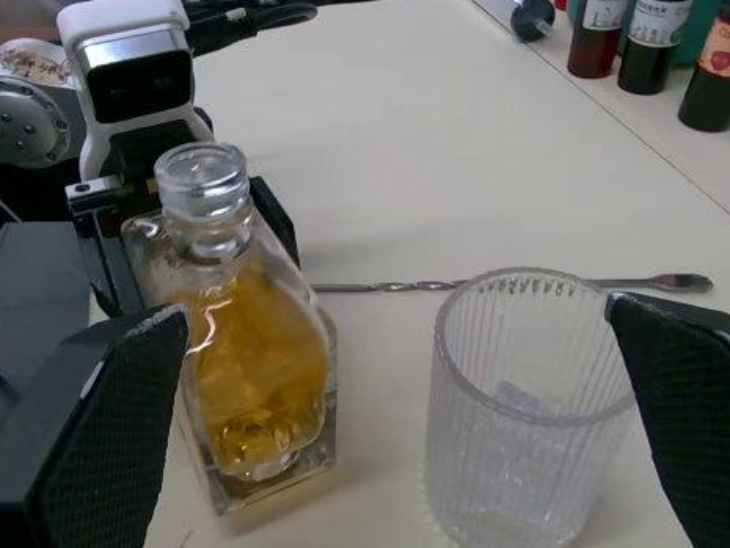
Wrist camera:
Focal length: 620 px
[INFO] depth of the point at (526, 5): 57.5 cm
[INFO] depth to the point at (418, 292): 34.9 cm
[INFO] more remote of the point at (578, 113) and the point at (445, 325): the point at (578, 113)
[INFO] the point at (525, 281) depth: 22.7 cm
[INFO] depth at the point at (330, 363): 22.0 cm
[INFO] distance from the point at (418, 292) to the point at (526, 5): 36.4 cm
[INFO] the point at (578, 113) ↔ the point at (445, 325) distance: 35.2 cm
